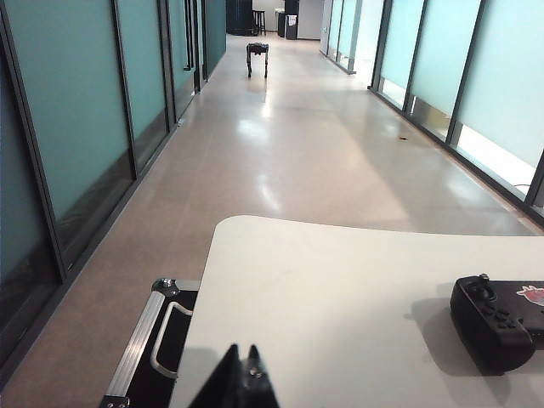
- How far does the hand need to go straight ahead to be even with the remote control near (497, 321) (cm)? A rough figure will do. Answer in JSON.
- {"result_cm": 22}
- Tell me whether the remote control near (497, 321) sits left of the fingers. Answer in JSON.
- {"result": false}
